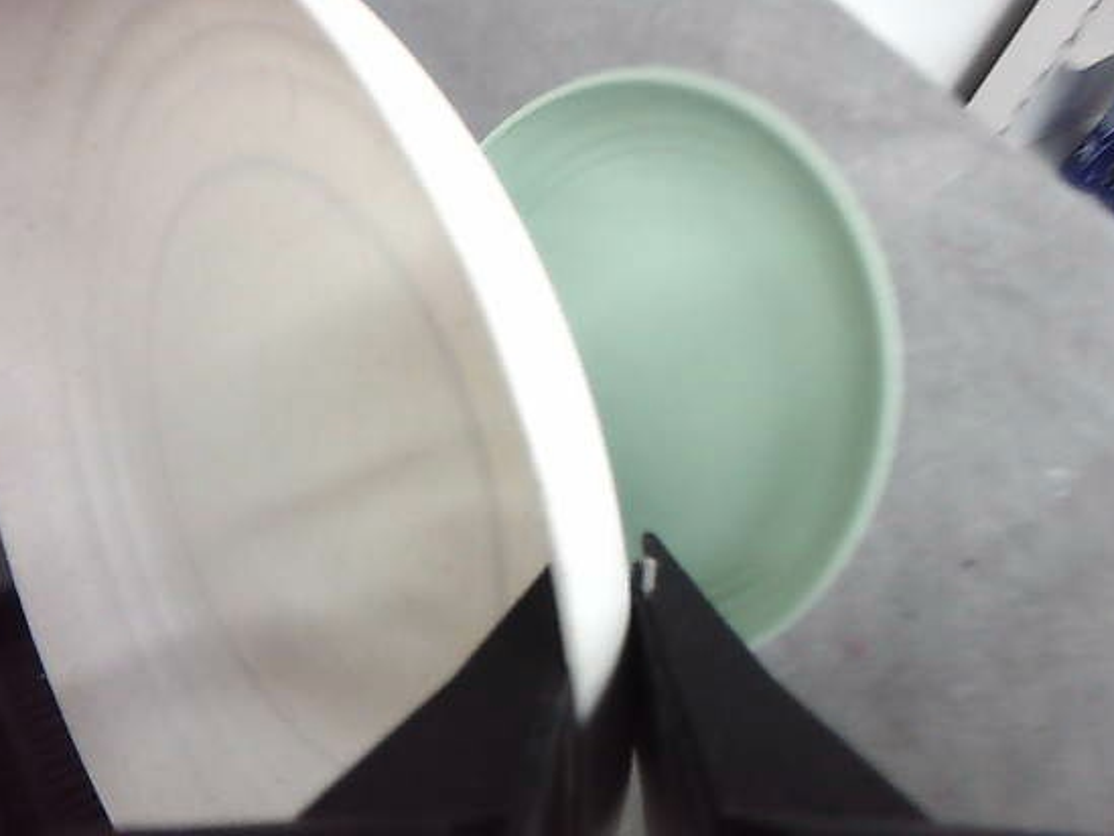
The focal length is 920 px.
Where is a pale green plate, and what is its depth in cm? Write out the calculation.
Position in the image: (709, 248)
Edges: (635, 71), (821, 584)
Size in the image = sqrt((821 - 635)**2 + (584 - 71)**2) = 546 px
Physical size ~ 17.5 cm
Distance from the camera = focal length * physical size / size in the image = 920 * 17.5 / 546 = 29.5 cm
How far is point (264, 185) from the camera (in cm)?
16.0
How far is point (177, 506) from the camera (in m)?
0.21
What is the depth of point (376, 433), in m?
0.16
